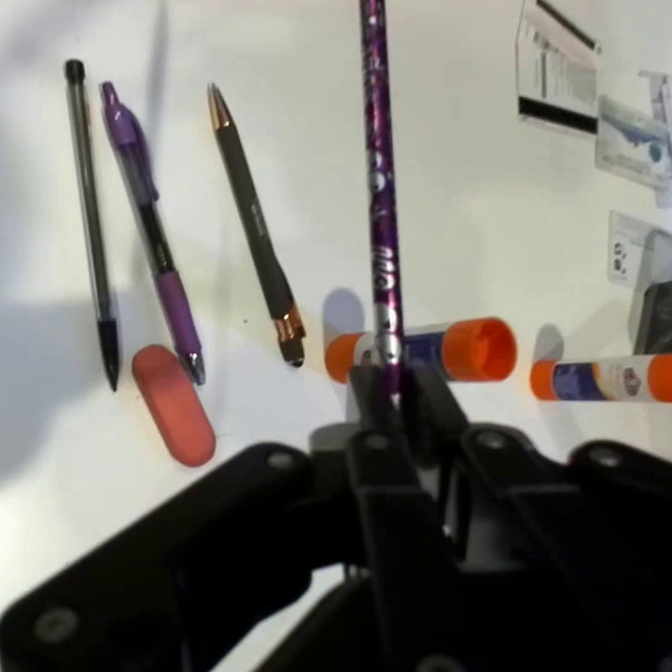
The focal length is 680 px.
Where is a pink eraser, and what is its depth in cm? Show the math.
Pixel: (173, 406)
Edges: (151, 416), (196, 394)
Size in pixels = √((196 - 151)² + (416 - 394)²) = 50 px
Physical size ≈ 2.2 cm
Depth = focal length · physical size / size in pixels = 680 · 2.2 / 50 = 29.9 cm
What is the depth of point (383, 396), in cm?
15.0
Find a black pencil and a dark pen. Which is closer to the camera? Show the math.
Black pencil: at (89, 206), depth ≈ 30.3 cm
Dark pen: at (257, 223), depth ≈ 34.3 cm
Compare the depths: 30.3 < 34.3
Closer: black pencil
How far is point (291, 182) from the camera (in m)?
0.362
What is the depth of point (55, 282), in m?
0.297
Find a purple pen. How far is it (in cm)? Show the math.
Pixel: (148, 223)
Edges: (110, 82), (203, 383)
Size in pixels = √((203 - 110)² + (383 - 82)²) = 315 px
Physical size ≈ 14.3 cm
Depth = focal length · physical size / size in pixels = 680 · 14.3 / 315 = 30.9 cm
